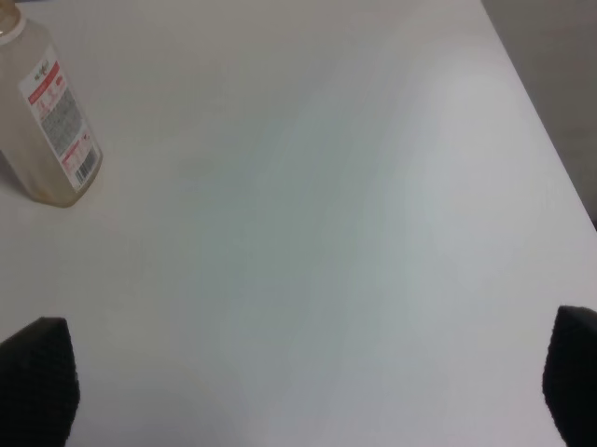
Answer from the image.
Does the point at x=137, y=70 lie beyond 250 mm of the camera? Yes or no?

Yes.

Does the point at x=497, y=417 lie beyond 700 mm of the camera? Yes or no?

No.

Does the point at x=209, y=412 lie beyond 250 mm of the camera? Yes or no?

Yes.

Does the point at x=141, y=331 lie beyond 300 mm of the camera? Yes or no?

Yes.

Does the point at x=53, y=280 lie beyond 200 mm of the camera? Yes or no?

Yes.

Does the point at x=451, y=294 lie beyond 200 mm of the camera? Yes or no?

Yes.

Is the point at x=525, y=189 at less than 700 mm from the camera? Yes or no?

Yes.

